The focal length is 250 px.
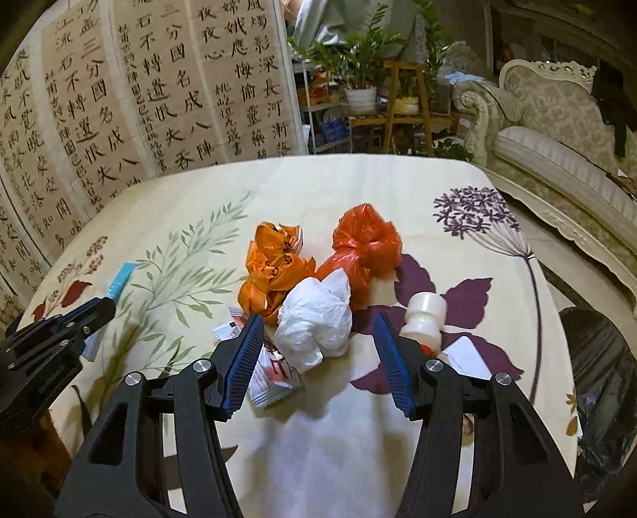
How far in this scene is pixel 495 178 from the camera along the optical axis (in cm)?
114.5

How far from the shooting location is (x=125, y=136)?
1.880 feet

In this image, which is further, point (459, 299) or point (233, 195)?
point (233, 195)

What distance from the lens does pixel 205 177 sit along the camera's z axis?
373 mm

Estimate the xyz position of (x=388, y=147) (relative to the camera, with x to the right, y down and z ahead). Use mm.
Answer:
(330, -526, 1059)

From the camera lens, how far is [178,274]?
0.213m

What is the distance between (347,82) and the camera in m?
0.979

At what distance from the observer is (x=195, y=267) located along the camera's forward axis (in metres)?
0.218

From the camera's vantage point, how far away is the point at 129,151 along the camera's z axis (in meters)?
0.613

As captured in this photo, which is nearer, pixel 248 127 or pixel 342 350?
pixel 342 350

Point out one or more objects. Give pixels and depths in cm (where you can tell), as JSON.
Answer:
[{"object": "black bin bag", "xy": [601, 382]}, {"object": "crumpled orange plastic bag", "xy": [270, 270], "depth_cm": 15.2}, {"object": "flat red-and-white foil packet", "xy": [275, 378], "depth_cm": 12.4}, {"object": "knotted red-orange plastic bag", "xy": [366, 243], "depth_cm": 16.5}, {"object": "small white plastic bottle", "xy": [423, 318], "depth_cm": 13.0}, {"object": "white card", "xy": [467, 359], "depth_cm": 11.7}]

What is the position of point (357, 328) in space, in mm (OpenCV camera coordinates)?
(25, 46, 155)

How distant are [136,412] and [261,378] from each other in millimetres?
87

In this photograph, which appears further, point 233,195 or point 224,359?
point 233,195

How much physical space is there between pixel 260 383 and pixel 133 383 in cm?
8.0

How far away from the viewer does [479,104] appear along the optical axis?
97.9 cm

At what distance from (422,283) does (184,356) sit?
18.6cm

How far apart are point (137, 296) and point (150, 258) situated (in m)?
0.057
